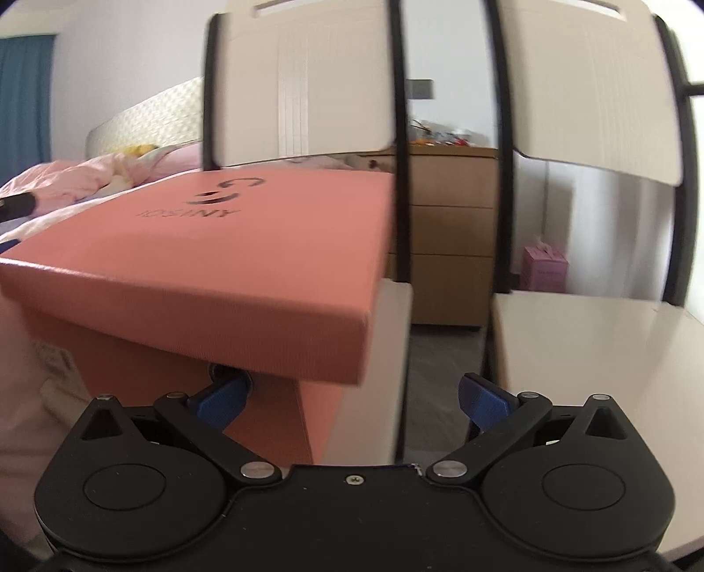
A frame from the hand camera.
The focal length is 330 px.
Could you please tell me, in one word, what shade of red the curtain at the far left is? Teal
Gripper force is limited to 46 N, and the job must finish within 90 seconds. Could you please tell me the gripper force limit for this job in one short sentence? The gripper force is limited to 46 N.
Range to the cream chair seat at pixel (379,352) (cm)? around 29.7 cm
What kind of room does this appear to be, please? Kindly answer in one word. Bedroom
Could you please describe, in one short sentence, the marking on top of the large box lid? It has a dark curved logo with lettering that appears upside down.
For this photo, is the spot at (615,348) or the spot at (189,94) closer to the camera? the spot at (615,348)
